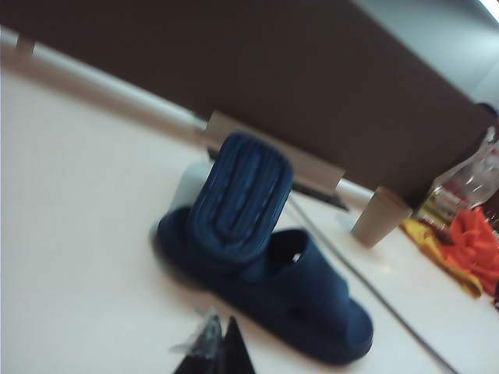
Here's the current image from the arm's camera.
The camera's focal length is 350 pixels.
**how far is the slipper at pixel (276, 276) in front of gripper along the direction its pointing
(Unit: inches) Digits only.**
8.5

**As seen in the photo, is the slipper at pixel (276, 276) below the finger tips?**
no

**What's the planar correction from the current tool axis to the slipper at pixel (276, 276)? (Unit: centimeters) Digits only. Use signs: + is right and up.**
[+2.8, -18.4]

